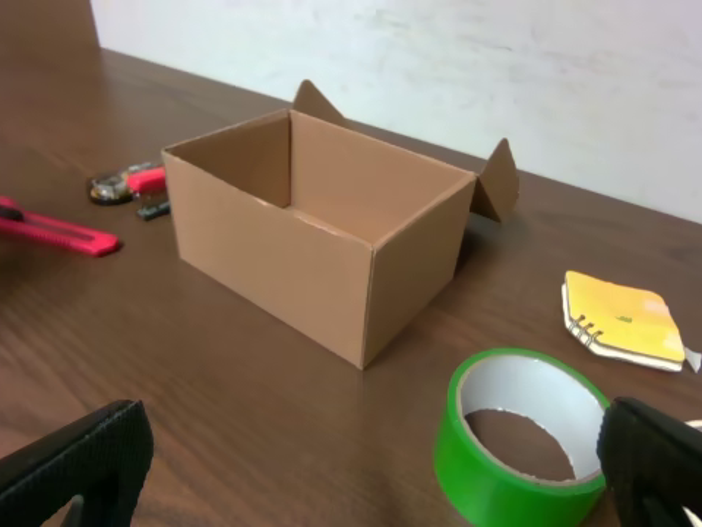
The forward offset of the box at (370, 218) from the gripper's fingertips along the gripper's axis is 335 mm.
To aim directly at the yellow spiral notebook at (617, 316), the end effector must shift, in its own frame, down.
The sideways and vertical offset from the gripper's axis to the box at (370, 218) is 3 mm left and 72 mm down.
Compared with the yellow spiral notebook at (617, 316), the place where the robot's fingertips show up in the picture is lower.
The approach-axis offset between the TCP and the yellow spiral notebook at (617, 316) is 235 mm.
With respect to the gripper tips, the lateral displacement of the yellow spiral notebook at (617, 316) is 183 mm right.
